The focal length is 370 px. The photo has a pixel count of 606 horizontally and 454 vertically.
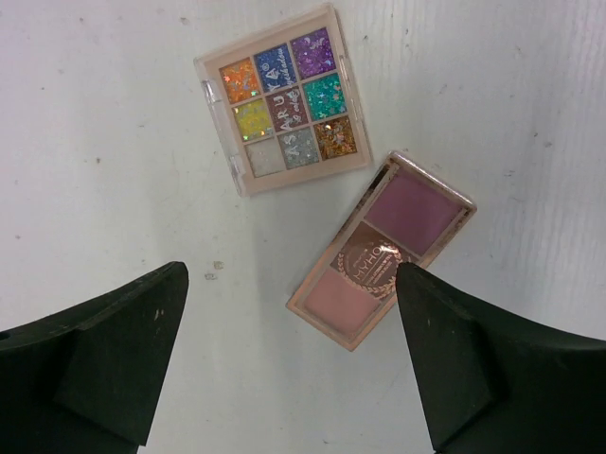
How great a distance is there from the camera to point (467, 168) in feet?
0.55

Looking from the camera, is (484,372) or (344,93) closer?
(484,372)

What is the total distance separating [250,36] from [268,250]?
10.9cm

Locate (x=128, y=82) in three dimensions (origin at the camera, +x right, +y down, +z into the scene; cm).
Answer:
(-9.7, -8.1, 20.0)

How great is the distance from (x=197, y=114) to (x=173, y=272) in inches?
3.80

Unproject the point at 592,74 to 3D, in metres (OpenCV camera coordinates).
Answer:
(0.111, -0.061, 0.142)

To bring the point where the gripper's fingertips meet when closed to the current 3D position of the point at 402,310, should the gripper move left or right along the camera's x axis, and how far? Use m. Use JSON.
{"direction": "right", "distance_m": 0.044}

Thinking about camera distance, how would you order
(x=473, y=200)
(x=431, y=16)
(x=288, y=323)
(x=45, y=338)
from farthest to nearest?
(x=288, y=323) > (x=473, y=200) > (x=431, y=16) > (x=45, y=338)

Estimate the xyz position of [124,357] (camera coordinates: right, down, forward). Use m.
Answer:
(-0.050, 0.034, 0.100)

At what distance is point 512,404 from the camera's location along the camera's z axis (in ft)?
0.22

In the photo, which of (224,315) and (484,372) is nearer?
(484,372)

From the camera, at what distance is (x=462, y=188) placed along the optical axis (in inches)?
6.70

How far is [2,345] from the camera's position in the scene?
69mm

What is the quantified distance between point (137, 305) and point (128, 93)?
14.5 centimetres

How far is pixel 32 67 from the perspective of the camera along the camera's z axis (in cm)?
21.4

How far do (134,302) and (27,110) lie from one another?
0.642 ft

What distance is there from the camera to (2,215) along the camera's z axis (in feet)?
0.87

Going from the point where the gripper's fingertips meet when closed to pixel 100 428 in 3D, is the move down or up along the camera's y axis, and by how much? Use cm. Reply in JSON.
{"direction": "down", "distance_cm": 3.2}

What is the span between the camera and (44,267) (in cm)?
27.1

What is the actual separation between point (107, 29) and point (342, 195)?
15.1 cm

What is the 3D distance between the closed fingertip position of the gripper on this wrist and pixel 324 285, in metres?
0.06

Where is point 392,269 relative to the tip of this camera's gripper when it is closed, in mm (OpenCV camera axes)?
(50, 3, 40)

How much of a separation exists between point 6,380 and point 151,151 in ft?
0.56

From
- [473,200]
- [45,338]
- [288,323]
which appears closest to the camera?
[45,338]

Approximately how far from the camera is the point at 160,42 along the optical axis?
0.613 feet

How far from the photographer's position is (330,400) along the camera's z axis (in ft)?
0.78

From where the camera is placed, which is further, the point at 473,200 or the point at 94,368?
the point at 473,200
